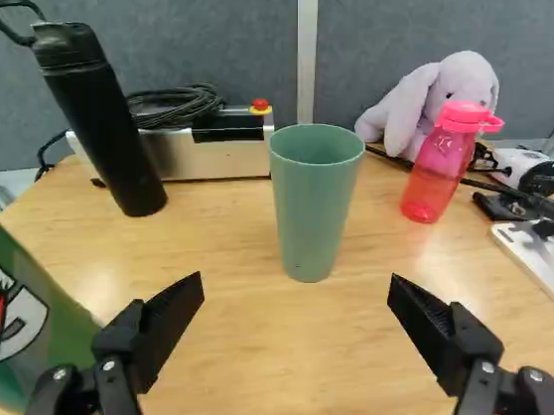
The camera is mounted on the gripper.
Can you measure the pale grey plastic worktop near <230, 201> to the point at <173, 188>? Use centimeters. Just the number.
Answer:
Can't see any pale grey plastic worktop
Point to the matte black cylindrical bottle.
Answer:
<105, 126>
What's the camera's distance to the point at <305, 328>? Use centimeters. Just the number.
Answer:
24.8
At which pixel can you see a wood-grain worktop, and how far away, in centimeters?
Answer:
<268, 373>, 21.5 cm
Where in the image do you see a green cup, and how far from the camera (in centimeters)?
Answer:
<313, 207>, 21.2 cm
